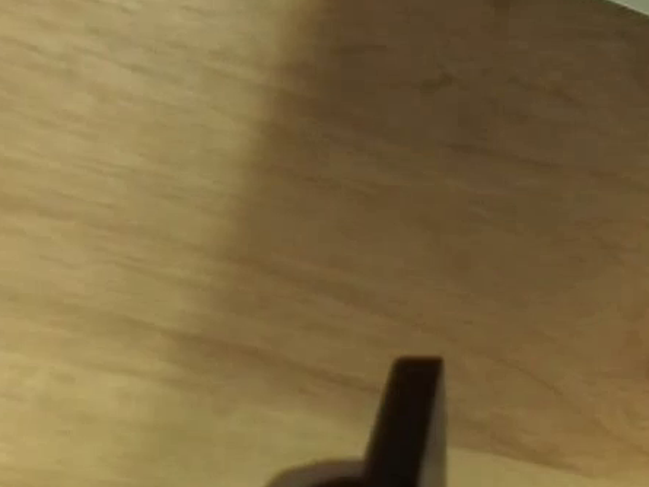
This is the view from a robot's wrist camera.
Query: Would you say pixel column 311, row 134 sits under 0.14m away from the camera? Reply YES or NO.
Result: NO
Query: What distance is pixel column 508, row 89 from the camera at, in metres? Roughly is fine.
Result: 0.22
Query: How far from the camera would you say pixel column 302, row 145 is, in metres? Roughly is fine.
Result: 0.22
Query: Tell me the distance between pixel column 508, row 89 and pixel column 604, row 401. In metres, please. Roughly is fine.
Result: 0.08
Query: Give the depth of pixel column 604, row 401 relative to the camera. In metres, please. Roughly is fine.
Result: 0.25
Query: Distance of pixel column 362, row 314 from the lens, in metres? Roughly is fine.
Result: 0.24
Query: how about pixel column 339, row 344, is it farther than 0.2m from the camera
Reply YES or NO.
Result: YES
